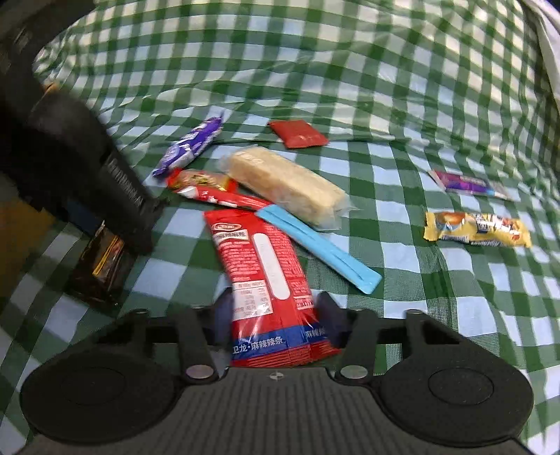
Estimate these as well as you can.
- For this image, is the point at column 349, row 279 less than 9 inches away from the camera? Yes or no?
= yes
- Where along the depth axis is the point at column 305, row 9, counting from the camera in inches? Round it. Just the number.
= 12
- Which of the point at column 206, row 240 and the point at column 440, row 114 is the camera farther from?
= point at column 440, row 114
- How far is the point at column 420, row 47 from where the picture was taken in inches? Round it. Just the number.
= 12
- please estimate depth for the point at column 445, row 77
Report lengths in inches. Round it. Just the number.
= 13
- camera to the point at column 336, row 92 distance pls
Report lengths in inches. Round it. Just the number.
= 14
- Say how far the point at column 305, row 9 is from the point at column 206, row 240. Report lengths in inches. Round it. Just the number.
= 16
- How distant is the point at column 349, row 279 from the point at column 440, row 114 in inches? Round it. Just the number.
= 15
